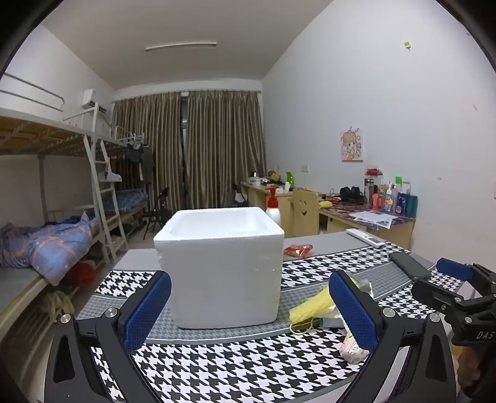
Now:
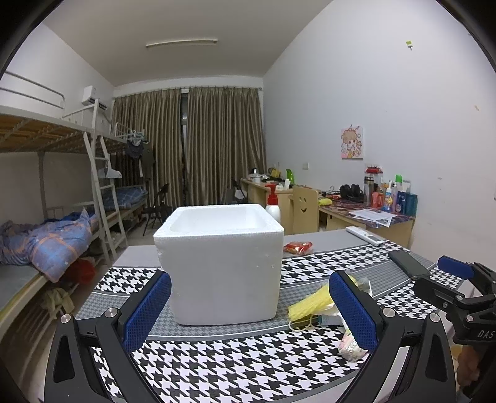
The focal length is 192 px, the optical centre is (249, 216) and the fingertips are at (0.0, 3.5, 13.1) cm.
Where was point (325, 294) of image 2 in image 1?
[325, 297]
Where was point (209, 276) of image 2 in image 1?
[208, 281]
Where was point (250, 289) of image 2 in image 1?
[250, 293]
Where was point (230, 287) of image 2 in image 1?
[230, 292]
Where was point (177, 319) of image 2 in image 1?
[178, 322]
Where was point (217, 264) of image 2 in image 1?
[216, 269]
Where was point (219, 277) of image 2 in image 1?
[219, 282]
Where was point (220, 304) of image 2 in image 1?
[220, 308]
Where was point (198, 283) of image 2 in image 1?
[197, 288]
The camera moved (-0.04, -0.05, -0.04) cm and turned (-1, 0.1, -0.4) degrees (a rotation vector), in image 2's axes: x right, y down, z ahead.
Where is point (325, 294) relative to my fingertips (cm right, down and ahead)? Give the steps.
Same point in image 1: (325, 297)
Lens distortion: too large to triangulate
Depth ≈ 25.5 cm
Right of the camera ≈ 11.4 cm
Down from the camera ≈ 11.8 cm
From the fingertips = (right, down, depth) - fingertips = (11.4, 11.8, 25.5) - (0.0, 3.5, 13.1) = (11.4, 8.3, 12.4) cm
Would the fingertips close on that exact spot? no
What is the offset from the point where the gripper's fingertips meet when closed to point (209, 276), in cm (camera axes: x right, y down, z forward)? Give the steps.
Same point in image 1: (208, 281)
Lens distortion: small
Without the rotation = (208, 281) rotated by (1, -0.1, 0.4) degrees = (207, 277)
Parallax in x = 207 - 209 = -2 px, too small to triangulate
Depth ≈ 24.7 cm
Right of the camera ≈ -5.5 cm
Down from the camera ≈ 8.2 cm
From the fingertips = (right, down, depth) - fingertips = (-5.5, 8.2, 24.7) - (0.0, 3.5, 13.1) = (-5.5, 4.7, 11.6) cm
Would the fingertips close on that exact spot? no
